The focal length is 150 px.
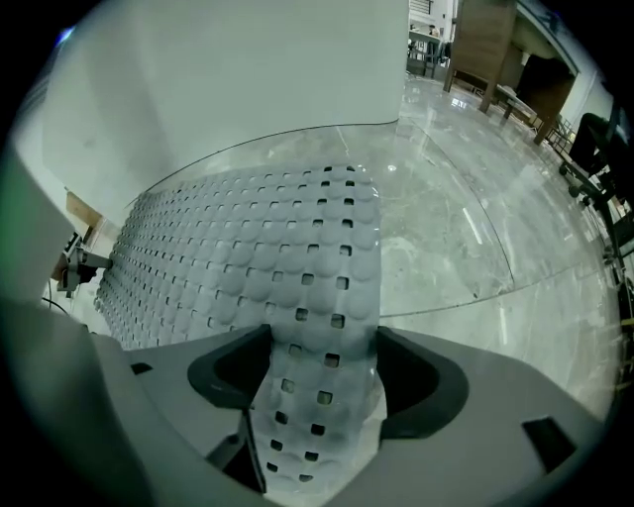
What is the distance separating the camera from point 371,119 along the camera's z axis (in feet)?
0.682
